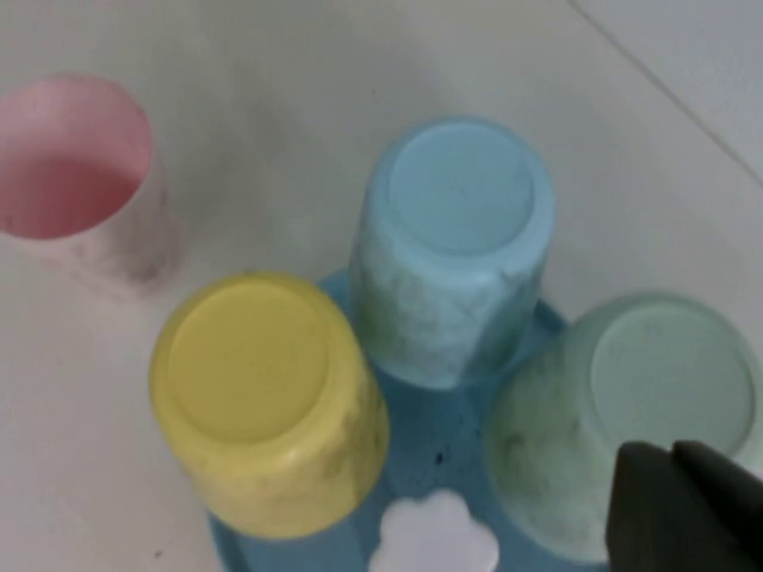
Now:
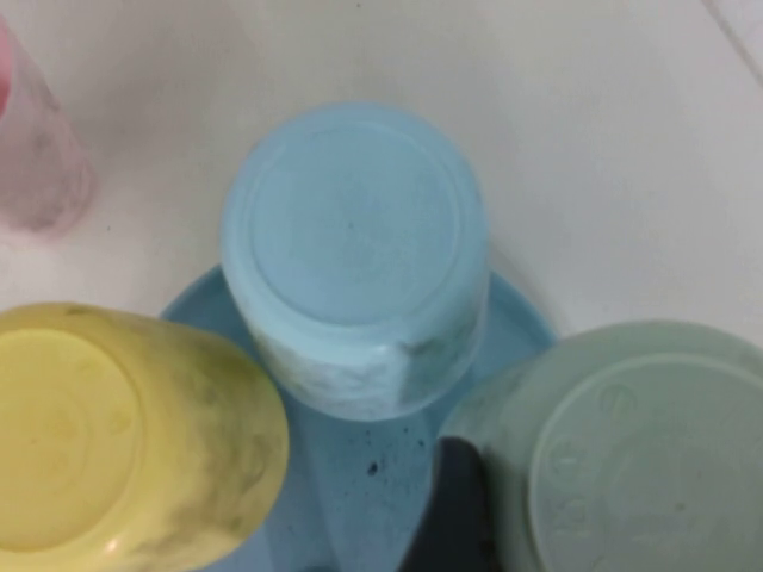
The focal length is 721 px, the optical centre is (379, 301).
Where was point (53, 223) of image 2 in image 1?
[155, 276]
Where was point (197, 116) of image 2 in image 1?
[260, 190]
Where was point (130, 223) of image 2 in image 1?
[212, 277]
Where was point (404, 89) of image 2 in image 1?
hidden
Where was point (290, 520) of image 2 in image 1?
[374, 508]
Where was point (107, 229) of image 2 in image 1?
[194, 283]
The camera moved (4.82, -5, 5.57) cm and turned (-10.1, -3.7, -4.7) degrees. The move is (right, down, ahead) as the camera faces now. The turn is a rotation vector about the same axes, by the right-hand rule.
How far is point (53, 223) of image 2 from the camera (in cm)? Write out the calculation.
Match in image 1: (155, 276)
Lens distortion: small
With the camera's turn undone = (155, 276) rotated by (10.1, 3.7, 4.7) degrees = (209, 132)
Parallax in x = 209 − 53 = 156 px
Pixels from centre = 209 − 379 = -170 px
Depth = (focal length × move right − pixels from centre × move ahead) ÷ parallax = (721 × 4.82 − (-170) × 5.57) ÷ 156 = (3475.22 − (-946.9)) ÷ 156 = 4422.12 ÷ 156 = 28.3 cm
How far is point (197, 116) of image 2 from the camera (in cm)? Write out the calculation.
Match in image 1: (260, 190)
Lens distortion: small
With the camera's turn undone = (260, 190) rotated by (10.1, 3.7, 4.7) degrees = (318, 48)
Parallax in x = 318 − 197 = 121 px
Pixels from centre = 318 − 379 = -61 px
Depth = (focal length × move right − pixels from centre × move ahead) ÷ parallax = (721 × 4.82 − (-61) × 5.57) ÷ 121 = (3475.22 − (-339.77)) ÷ 121 = 3814.99 ÷ 121 = 31.5 cm
